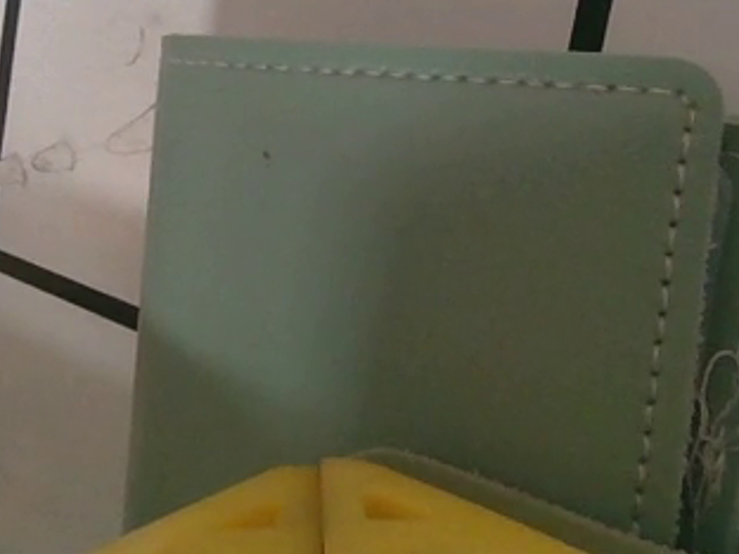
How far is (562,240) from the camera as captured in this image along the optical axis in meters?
0.094

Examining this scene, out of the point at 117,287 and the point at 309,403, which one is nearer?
the point at 309,403

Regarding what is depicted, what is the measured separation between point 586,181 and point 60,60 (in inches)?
3.78

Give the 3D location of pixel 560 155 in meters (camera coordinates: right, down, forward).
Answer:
(0.019, -0.012, 0.093)

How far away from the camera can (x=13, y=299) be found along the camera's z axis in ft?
0.532

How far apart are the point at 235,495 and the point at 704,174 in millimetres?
52

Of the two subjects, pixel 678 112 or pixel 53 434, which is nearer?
pixel 678 112

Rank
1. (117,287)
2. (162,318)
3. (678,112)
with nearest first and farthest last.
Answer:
(678,112) < (162,318) < (117,287)

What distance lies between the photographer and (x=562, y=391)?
9.7 cm

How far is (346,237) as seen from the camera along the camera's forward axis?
0.104 m

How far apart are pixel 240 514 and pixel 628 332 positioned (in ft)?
0.134

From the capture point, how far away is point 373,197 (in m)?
0.102

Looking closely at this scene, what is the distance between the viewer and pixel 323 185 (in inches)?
4.12

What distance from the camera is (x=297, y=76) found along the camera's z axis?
4.13 inches

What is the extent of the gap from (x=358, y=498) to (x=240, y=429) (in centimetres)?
3.5

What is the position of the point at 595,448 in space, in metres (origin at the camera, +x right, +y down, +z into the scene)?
(0.022, 0.017, 0.096)

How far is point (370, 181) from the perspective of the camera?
0.102 metres

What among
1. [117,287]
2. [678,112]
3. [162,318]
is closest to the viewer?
[678,112]

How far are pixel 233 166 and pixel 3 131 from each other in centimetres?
6.8

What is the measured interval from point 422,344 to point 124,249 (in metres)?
0.065

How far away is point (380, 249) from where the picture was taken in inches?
4.02

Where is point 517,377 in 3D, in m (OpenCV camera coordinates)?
(0.015, 0.010, 0.098)
